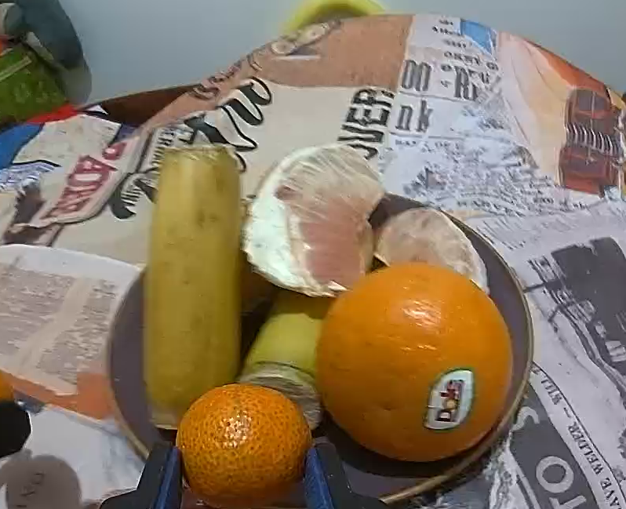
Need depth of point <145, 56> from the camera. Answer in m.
roughly 1.49 m
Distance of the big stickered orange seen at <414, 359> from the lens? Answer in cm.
roughly 13 cm
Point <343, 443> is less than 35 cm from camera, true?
yep
